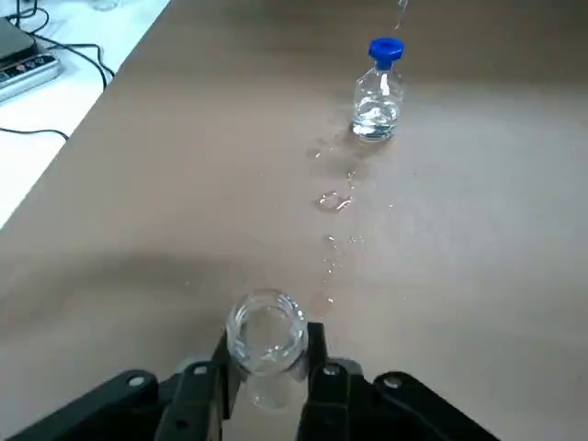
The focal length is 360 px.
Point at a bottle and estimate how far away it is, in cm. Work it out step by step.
Pixel: (378, 89)
Edges: (374, 140), (384, 38)
Apparent size = sqrt((384 - 374)**2 + (140 - 38)**2) = 102 px
Real size ~ 11.4 cm
Distance = focal length * real size / apparent size = 360 * 11.4 / 102 = 40.2 cm
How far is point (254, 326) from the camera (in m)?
0.145
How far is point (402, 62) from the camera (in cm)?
55.9
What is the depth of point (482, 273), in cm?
32.9
